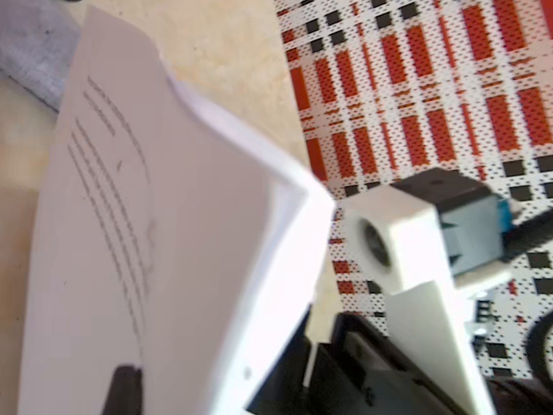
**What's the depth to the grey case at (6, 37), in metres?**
Approximately 0.238 metres

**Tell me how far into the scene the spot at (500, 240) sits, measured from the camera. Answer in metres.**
Approximately 0.210 metres

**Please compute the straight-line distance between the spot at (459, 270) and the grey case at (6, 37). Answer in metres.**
Approximately 0.261 metres

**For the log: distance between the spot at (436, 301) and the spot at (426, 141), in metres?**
Approximately 0.557 metres

